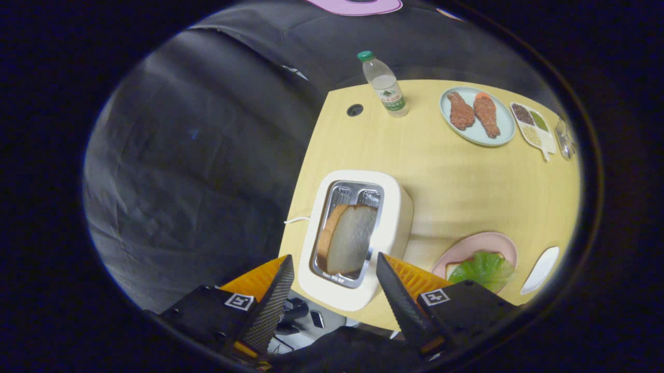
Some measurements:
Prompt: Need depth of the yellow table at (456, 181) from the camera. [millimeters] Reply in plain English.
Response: From the lens, the yellow table at (456, 181) is about 285 mm away.

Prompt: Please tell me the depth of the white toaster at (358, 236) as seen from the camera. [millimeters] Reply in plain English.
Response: In this image, the depth of the white toaster at (358, 236) is roughly 193 mm.

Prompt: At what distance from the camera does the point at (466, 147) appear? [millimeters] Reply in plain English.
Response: In camera coordinates, the point at (466, 147) has a depth of 284 mm.

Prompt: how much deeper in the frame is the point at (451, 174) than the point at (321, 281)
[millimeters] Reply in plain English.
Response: The point at (451, 174) sits deeper in the scene than the point at (321, 281), by 89 mm.

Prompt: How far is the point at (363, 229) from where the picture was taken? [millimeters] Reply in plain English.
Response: The z-distance from the camera to the point at (363, 229) is 197 mm.

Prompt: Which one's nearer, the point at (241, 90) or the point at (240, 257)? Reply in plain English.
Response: Of the point at (241, 90) and the point at (240, 257), the shallower in depth is the point at (241, 90).

